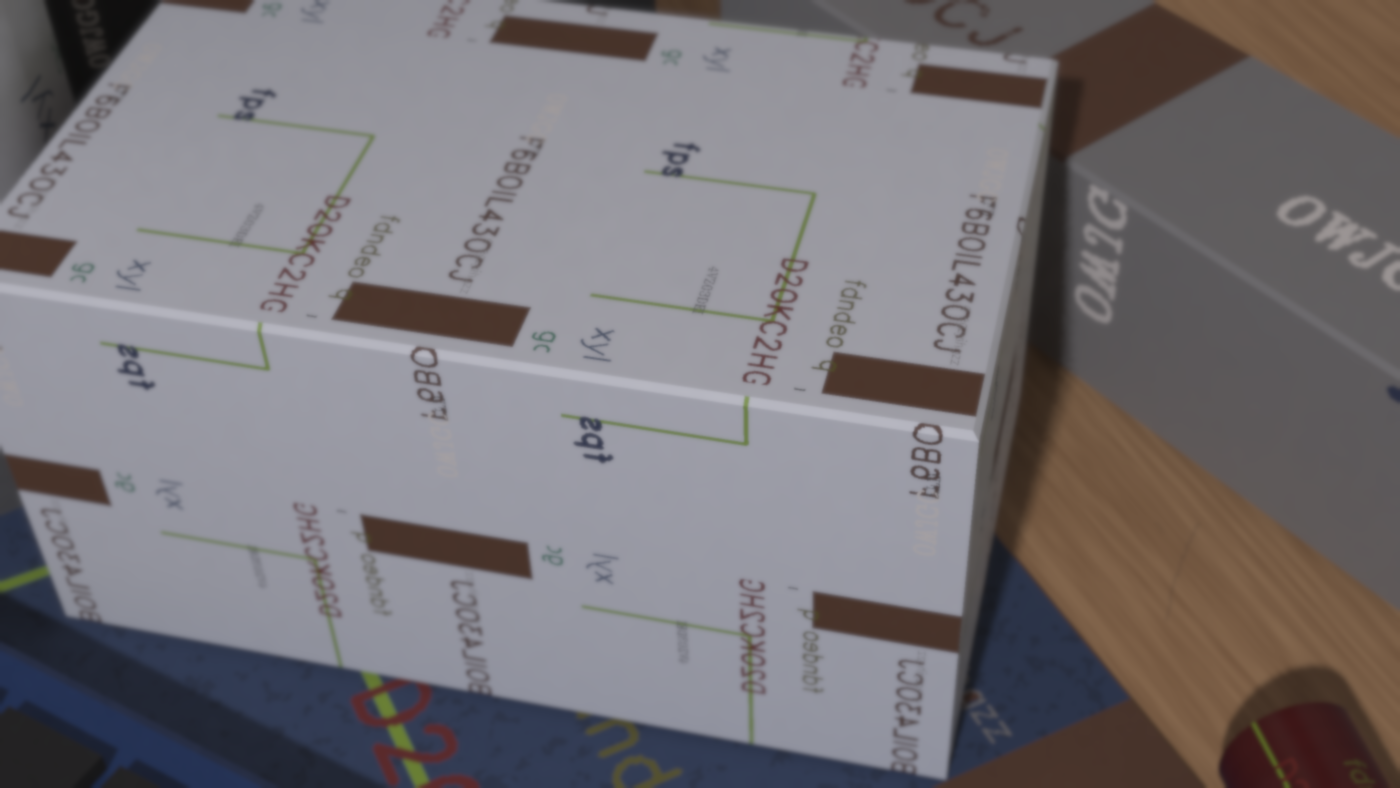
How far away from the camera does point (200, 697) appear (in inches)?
10.87

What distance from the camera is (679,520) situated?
23.9 centimetres

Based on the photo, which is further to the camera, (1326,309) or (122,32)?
(122,32)

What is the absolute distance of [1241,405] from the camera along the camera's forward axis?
289 mm

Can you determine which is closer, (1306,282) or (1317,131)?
(1306,282)

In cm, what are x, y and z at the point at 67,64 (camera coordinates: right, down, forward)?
(-10.1, -5.3, 31.7)

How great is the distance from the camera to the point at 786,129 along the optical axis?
25.9 cm

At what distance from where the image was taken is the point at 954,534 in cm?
22.9

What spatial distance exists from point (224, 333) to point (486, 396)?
3.3 centimetres

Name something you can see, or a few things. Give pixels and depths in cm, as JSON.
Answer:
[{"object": "box", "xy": [537, 354], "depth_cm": 22.9}]

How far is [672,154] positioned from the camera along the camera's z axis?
0.840 ft

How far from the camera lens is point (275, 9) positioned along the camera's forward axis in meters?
0.283

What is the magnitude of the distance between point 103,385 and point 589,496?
63 mm

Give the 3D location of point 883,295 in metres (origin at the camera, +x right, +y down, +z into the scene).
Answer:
(0.022, -0.012, 0.235)

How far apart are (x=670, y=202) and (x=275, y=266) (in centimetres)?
4.9

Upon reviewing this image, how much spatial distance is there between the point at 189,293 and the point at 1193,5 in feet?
0.765

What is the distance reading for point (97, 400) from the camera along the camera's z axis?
0.251 metres
